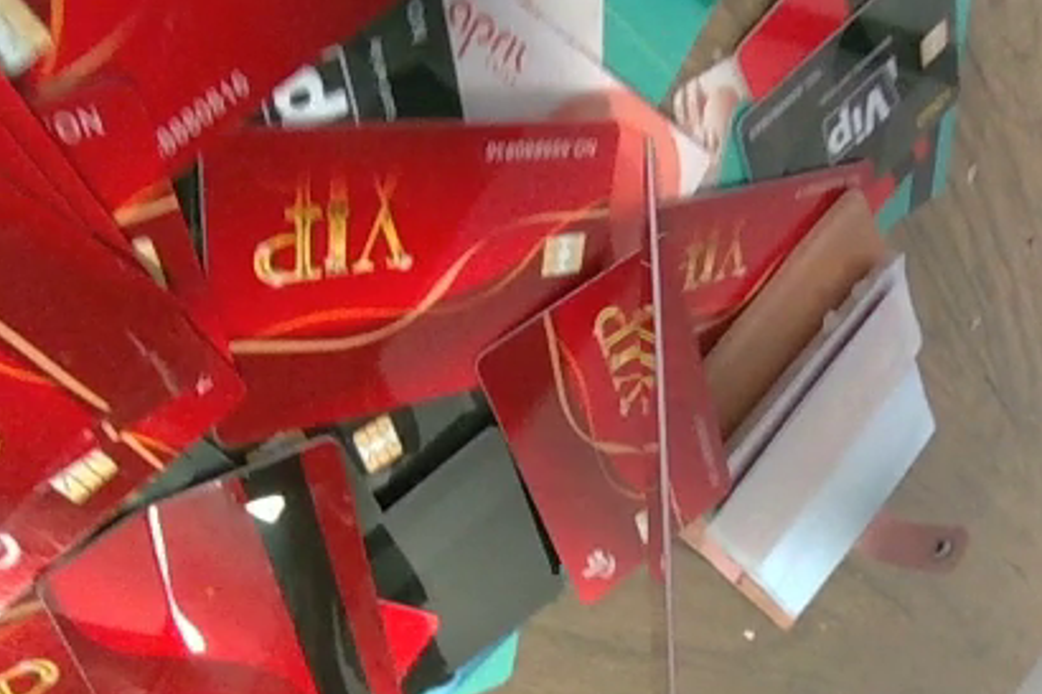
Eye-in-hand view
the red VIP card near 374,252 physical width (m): 0.053
